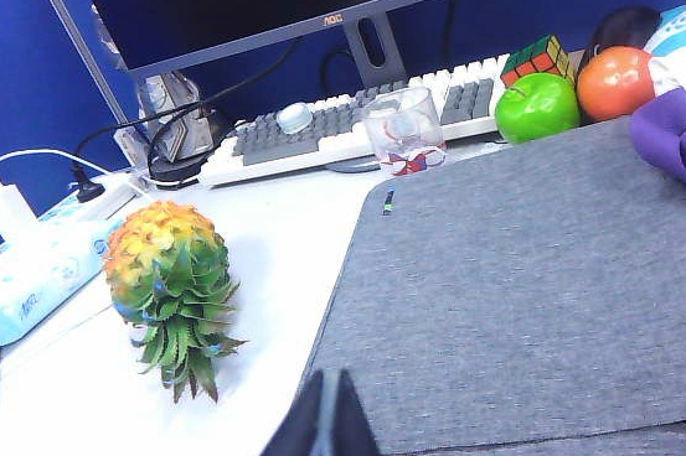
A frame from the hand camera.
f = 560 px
**A pointer held at the pineapple @ column 168, row 276 should indicate the green apple @ column 537, row 107. Which way in the image does it aim horizontally, left or right?**
Right.

**Taking image rows numbered from the top, is the row of the pineapple @ column 168, row 276 minus the row of the green apple @ column 537, row 107 positive or negative?**
Positive.

**Suppose the green apple @ column 537, row 107 got nudged directly away from the pineapple @ column 168, row 276. Would it move to the left or right in the image?**
Right.

**Cropping away the upper part of the picture bit by bit, which of the green apple @ column 537, row 107 or the pineapple @ column 168, row 276 is the last to remain?**
The pineapple.

